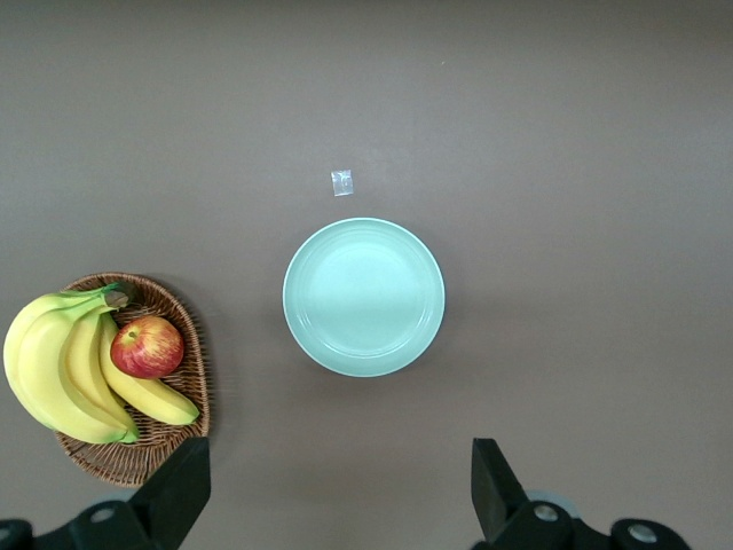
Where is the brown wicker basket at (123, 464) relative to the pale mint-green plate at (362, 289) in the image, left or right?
left
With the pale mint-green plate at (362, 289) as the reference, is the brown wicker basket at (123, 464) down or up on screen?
down
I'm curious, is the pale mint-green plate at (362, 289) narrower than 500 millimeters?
yes
